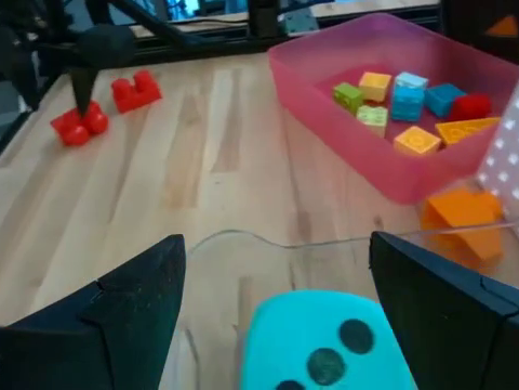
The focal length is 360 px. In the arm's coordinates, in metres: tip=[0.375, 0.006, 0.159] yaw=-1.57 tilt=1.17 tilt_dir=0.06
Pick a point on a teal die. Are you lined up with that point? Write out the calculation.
Teal die: at (324, 338)
Where the gripper would land if lowered vertically: (302, 361)
Offset right in the image ≈ 0.012 m
Offset up in the image ≈ 0.010 m
Image right, in the arm's axes = (cos(yaw), sin(yaw)) = (cos(-1.57), sin(-1.57)) = (0.001, -1.000)
Image up, in the arm's axes = (-sin(yaw), cos(yaw)) = (1.000, 0.001)
Move = offset right × image right + offset up × image up = 0.012 × (0.001, -1.000) + 0.010 × (1.000, 0.001) = (0.010, -0.012) m
New position = tip + move = (0.375, 0.006) + (0.010, -0.012) = (0.385, -0.006) m
Length of the move = √(0.010² + (-0.012)²) = 0.016 m
Lined up (within 0.02 m)? 0.016 < 0.02, so yes
